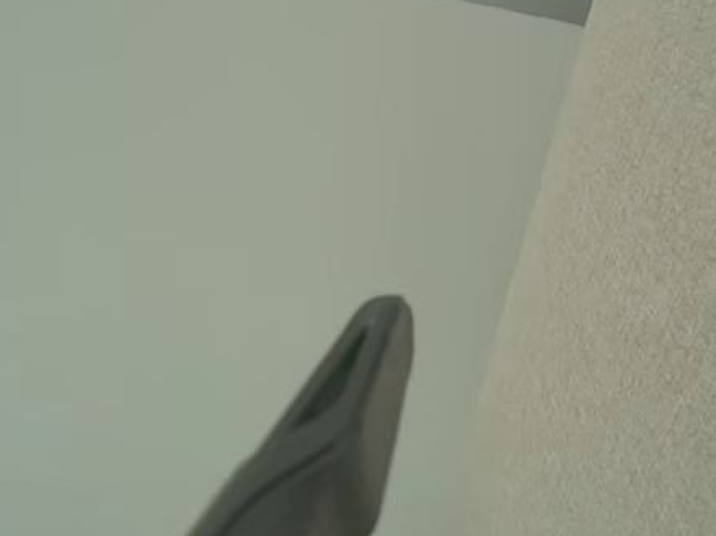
Q1. Tell me the distance between pixel [291, 325] and pixel [465, 404].
a) 25.8 cm b) 260.5 cm c) 55.8 cm d) 120.6 cm
A1. a)

Q2. For this image, determine the depth of pixel [617, 113].
a) 16.3 cm b) 35.1 cm
A2. b)

Q3. Find the distance between pixel [627, 458] and the camera.
a) 50.4 cm b) 17.7 cm c) 29.9 cm
A3. c)

Q4. From the camera, how far is pixel [333, 300]?
a) 67.1 cm b) 144.6 cm c) 98.5 cm
A4. c)

Q5. From where this photo was taken, how far away is pixel [111, 344]?
a) 48.7 cm b) 102.6 cm c) 23.1 cm
A5. b)

Q6. What distance separates pixel [617, 113] from pixel [111, 344]?
a) 36.8 cm b) 173.6 cm c) 79.9 cm
A6. c)

Q7. What depth would a depth sensor at the camera report for pixel [465, 404]?
a) 30.5 cm b) 70.8 cm c) 46.5 cm d) 107.7 cm
A7. d)

Q8. Is pixel [54, 491] nearer than 90 cm to the camera or not?
a) Yes b) No
A8. b)

